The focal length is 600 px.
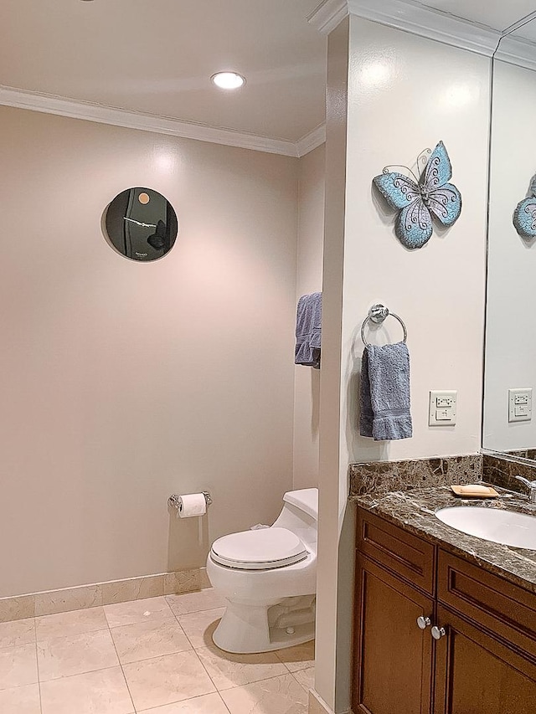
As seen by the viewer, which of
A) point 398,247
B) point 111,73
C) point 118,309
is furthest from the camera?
point 118,309

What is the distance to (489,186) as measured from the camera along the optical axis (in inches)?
88.4

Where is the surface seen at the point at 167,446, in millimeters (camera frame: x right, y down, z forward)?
(-541, 484, 3256)

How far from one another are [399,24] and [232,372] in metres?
1.92

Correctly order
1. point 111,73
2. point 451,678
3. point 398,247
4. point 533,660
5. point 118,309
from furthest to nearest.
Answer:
point 118,309 > point 111,73 > point 398,247 > point 451,678 > point 533,660

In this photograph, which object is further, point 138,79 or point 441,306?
point 138,79

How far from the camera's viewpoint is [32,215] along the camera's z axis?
2.93m

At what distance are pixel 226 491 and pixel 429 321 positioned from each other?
173cm

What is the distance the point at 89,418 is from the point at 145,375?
1.17 feet

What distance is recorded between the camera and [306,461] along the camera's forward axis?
3.42m

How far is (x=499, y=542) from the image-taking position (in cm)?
177

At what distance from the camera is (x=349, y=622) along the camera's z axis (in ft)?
6.88

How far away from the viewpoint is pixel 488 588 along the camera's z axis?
151 cm

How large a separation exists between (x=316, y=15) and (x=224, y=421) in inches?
80.9

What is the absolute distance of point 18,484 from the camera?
2.95m

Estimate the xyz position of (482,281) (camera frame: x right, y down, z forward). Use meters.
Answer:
(0.80, -0.28, 2.26)

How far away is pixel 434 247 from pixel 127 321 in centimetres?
167

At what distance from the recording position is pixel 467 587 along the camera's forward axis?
1584 millimetres

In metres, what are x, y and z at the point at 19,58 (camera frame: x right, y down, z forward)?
(-1.03, -1.24, 2.50)

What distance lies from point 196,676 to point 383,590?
104 centimetres

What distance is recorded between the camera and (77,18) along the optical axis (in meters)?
2.18

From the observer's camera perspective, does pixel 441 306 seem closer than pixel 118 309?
Yes

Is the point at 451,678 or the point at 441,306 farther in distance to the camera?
the point at 441,306
